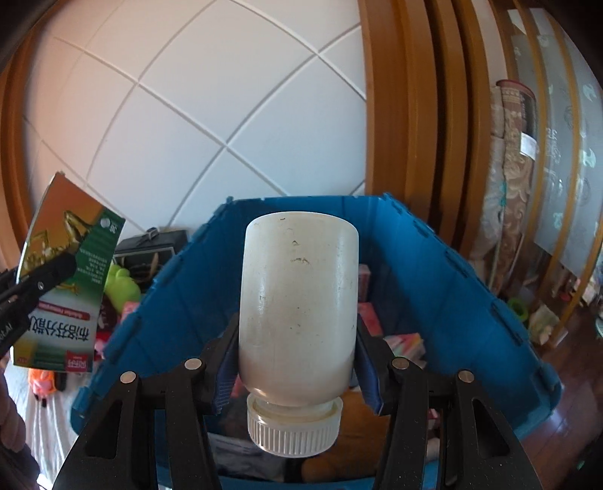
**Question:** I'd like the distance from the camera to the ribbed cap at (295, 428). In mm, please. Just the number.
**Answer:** 79

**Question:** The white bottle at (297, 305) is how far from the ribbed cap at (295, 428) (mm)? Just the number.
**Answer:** 54

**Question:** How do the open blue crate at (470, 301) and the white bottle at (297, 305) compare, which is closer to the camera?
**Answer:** white bottle

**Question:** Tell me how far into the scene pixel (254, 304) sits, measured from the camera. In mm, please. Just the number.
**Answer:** 91

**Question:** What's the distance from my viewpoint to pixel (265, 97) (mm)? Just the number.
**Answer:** 575

